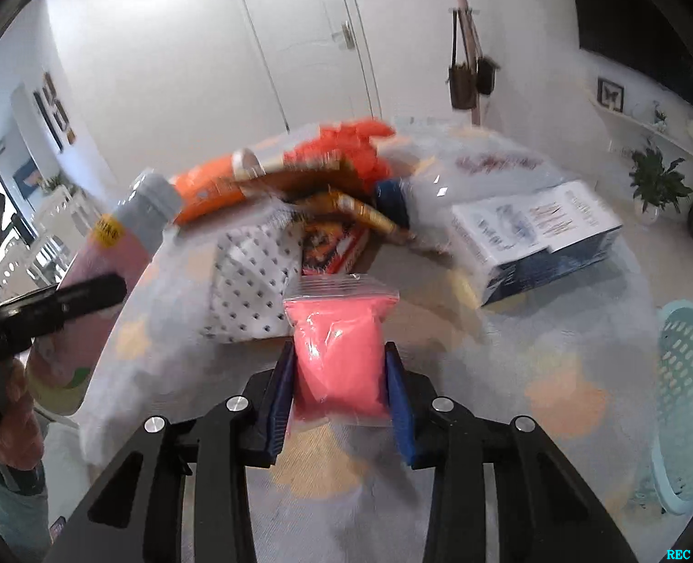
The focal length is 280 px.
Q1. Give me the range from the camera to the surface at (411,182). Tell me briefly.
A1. Depth: 184 mm.

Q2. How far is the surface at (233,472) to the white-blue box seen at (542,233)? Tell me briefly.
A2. I get 193 mm.

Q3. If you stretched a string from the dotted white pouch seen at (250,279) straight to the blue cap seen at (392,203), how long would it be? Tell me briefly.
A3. Best guess: 107 mm.

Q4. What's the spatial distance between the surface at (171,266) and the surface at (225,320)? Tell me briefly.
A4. They're about 141 mm apart.

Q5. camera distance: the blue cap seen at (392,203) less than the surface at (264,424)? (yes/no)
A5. No.

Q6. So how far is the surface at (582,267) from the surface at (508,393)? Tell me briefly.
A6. Close to 119 mm.

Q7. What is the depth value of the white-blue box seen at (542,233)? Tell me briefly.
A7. 145 mm or so.

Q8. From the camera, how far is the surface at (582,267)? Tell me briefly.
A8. The surface at (582,267) sits about 155 mm away.

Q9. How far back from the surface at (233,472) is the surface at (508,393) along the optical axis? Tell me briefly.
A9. Something like 72 mm.

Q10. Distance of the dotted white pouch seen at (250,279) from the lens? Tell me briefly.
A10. Looks like 180 mm.

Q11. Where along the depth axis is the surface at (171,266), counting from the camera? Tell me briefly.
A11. 253 mm, roughly.

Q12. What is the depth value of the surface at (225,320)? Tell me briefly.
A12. Depth: 169 mm.

